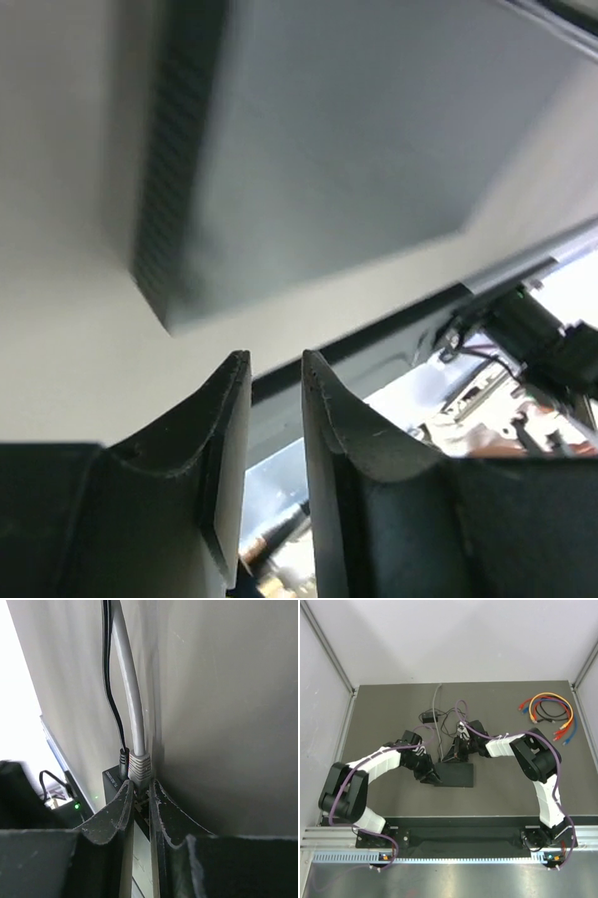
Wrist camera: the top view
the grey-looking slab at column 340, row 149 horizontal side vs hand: Right
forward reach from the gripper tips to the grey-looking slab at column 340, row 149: 33 millimetres
